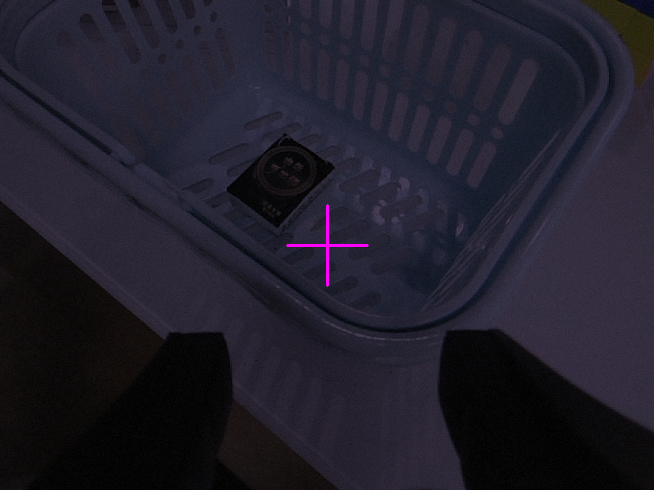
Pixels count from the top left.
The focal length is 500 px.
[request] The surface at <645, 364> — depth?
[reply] 0.37 m
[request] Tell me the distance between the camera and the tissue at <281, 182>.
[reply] 0.41 m
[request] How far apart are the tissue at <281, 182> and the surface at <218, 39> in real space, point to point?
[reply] 0.13 m
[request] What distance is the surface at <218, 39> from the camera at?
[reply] 0.42 m
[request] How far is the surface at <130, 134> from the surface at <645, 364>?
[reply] 0.43 m
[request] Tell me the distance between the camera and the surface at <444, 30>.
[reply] 0.32 m
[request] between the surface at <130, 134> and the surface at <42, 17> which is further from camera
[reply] The surface at <130, 134>
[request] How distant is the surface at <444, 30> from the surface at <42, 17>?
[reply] 0.24 m
